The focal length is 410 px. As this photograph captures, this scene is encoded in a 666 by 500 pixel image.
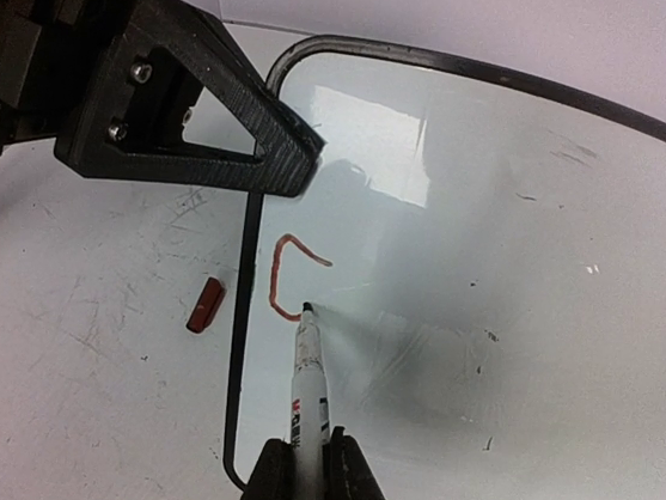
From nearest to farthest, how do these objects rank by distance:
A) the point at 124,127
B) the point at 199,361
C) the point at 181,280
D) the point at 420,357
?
1. the point at 124,127
2. the point at 420,357
3. the point at 199,361
4. the point at 181,280

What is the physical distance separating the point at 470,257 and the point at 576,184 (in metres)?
0.04

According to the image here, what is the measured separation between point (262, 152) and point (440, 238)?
6.2cm

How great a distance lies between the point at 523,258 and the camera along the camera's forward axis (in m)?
0.12

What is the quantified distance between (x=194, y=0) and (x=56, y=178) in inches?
19.16

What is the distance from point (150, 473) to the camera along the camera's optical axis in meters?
0.21

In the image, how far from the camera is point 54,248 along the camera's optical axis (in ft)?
1.07

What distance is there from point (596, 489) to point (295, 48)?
209mm

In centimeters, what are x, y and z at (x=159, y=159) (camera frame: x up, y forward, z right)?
(2.9, 12.2, -5.5)

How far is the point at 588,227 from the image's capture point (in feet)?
0.36

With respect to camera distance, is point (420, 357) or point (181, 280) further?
point (181, 280)

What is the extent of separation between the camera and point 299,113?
12.3 cm

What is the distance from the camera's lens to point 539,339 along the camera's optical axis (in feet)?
0.41

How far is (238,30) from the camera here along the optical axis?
2.064ft

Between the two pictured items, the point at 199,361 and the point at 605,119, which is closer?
the point at 605,119

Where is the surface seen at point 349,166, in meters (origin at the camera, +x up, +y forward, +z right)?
(0.025, 0.124, 0.005)

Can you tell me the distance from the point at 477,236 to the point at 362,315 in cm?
4.7

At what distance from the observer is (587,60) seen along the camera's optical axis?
43.1 cm

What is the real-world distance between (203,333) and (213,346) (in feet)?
0.04

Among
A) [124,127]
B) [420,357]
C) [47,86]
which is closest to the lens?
[47,86]

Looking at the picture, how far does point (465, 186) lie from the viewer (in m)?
0.12

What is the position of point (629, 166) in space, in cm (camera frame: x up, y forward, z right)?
(2.5, 10.1, 9.0)

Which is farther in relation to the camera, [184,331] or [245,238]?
[184,331]
